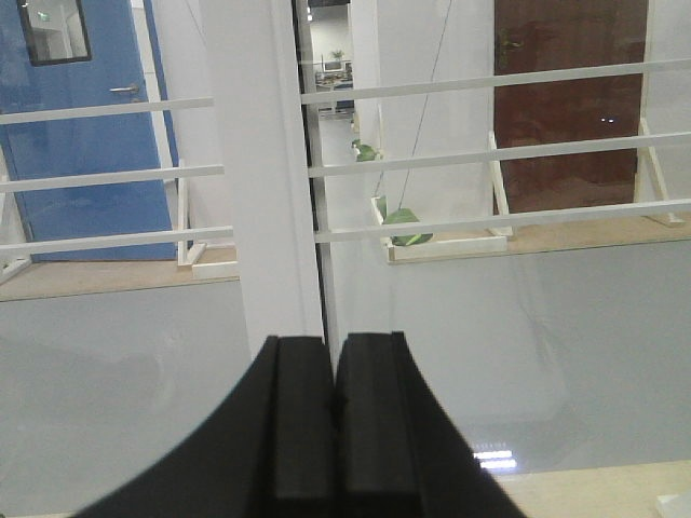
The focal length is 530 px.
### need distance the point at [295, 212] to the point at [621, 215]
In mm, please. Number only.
314

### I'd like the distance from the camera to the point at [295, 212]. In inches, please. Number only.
20.2

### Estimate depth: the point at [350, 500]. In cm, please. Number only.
7.1

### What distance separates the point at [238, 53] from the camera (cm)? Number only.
46.8

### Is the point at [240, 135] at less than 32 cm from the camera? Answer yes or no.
No

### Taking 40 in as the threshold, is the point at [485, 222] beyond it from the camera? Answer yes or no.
No

